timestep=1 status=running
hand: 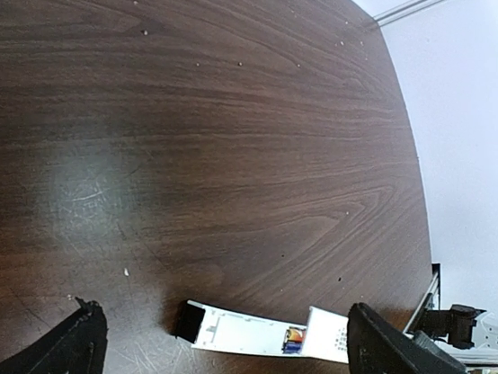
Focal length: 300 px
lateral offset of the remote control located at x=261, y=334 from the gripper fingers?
Right 26 mm
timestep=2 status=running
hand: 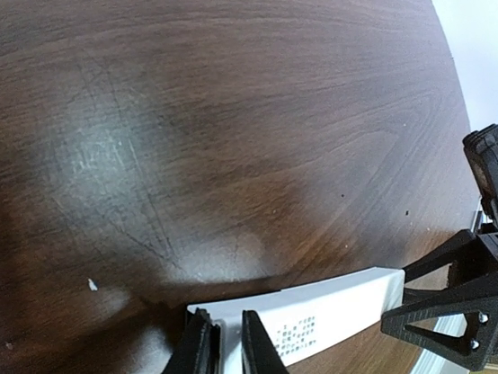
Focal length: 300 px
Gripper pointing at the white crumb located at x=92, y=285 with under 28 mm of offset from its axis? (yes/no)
No
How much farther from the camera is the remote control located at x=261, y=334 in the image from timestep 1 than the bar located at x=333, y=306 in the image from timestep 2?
76 mm
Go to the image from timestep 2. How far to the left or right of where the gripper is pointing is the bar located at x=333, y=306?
Right 49 mm
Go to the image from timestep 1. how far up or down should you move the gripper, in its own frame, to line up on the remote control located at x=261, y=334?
Down 109 mm
